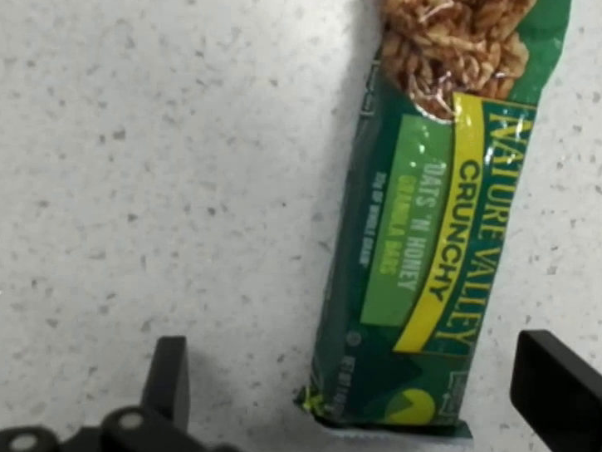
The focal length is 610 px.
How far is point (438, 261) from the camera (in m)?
0.156
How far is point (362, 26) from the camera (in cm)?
15.8
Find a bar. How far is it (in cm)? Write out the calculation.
Position in the image: (430, 244)
Edges: (343, 189), (507, 224)
Size in the image = sqrt((507 - 343)^2 + (224 - 189)^2) = 168 px
Real size ≈ 4.3 cm
Depth = focal length * real size / size in the image = 610 * 4.3 / 168 = 15.6 cm
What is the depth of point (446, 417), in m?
0.173
